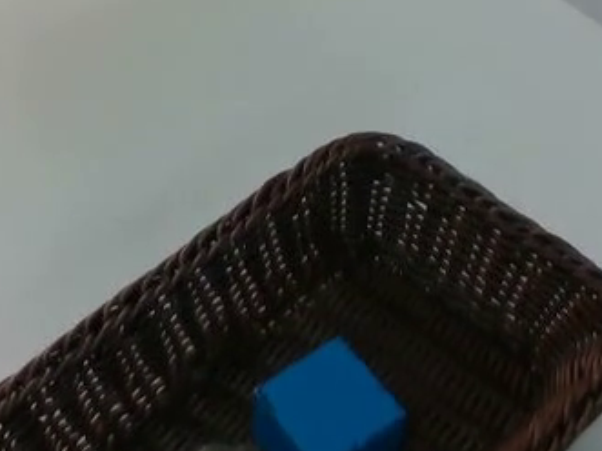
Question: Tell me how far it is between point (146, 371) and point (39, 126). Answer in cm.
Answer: 21.7 cm

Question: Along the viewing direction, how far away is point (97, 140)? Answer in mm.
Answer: Somewhere near 680 mm.

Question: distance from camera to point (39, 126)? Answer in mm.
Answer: 685 mm.

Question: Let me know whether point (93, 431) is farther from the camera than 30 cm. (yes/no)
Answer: Yes.

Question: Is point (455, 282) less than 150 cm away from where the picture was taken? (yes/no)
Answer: Yes.

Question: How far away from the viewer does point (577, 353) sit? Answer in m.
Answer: 0.550 m.

